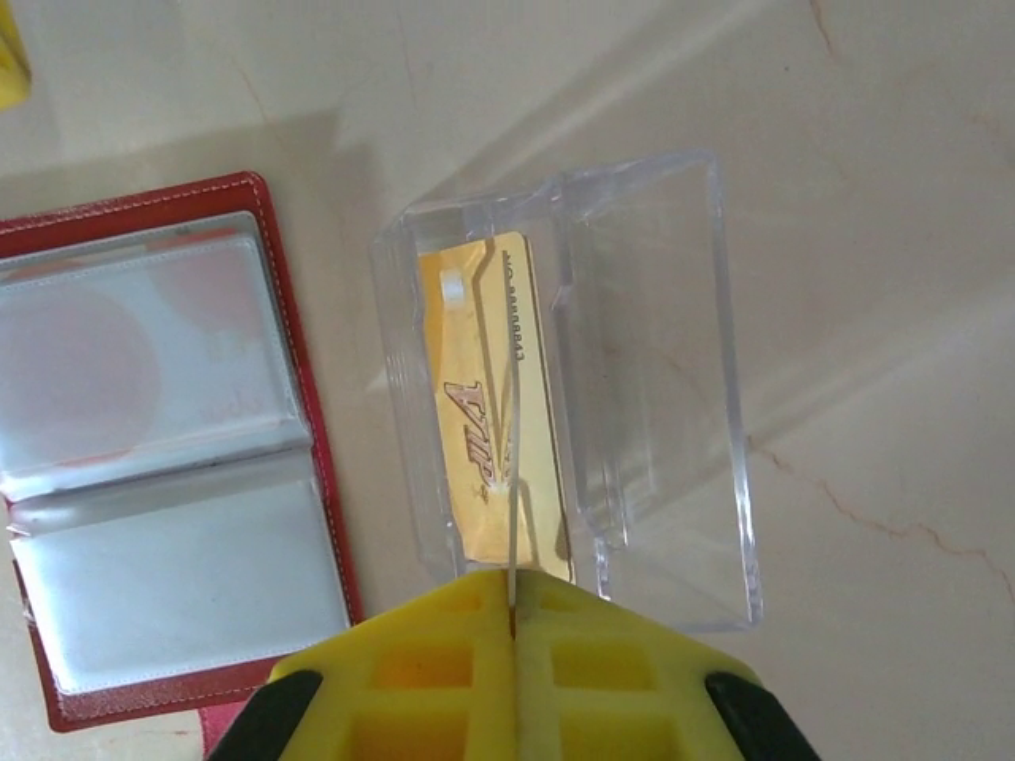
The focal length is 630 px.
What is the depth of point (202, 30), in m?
0.178
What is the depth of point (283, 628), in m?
0.190
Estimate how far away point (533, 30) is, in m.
0.179
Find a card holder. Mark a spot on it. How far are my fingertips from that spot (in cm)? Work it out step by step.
Where the fingertips would meet: at (513, 603), depth ≈ 9.4 cm
Card holder: at (170, 492), depth ≈ 18.4 cm
Forward = object depth - fingertip depth = 18.4 - 9.4 = 9.0 cm
Right of the fingertips ≈ -10.1 cm
Down from the fingertips ≈ 0.0 cm
Total distance = √(forward² + right² + down²) = √(9.0² + (-10.1)² + 0.0²) = 13.5 cm
